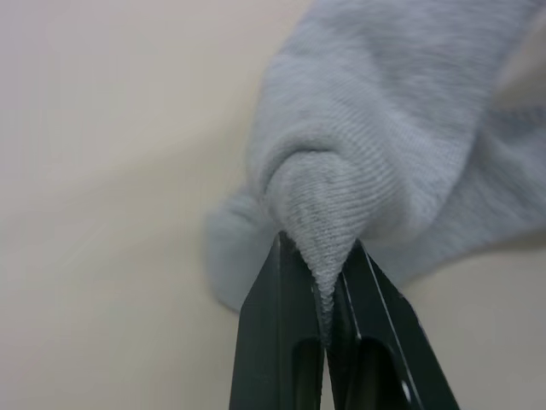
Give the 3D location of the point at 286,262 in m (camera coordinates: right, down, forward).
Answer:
(0.003, 0.011, 0.066)

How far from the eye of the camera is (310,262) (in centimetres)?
6.6

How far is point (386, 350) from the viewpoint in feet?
0.188

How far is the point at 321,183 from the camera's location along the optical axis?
0.068 m

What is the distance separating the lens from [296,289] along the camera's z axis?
0.063 metres

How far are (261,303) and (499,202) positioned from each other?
11.4 cm

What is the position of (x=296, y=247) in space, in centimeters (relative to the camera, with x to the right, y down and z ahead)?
(0.5, 0.8, 6.8)

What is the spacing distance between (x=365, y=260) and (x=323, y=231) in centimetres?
1.0

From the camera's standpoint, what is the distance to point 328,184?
6.8 cm

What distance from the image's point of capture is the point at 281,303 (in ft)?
0.199

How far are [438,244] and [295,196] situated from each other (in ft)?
0.288

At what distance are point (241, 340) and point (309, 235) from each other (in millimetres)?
23

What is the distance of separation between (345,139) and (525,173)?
95mm

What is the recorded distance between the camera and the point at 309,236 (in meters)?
0.067

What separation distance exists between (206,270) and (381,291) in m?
0.105

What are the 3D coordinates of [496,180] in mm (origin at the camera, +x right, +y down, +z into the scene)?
(87, -10, 126)

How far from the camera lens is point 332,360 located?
0.067 m

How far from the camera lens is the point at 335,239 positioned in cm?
6.6
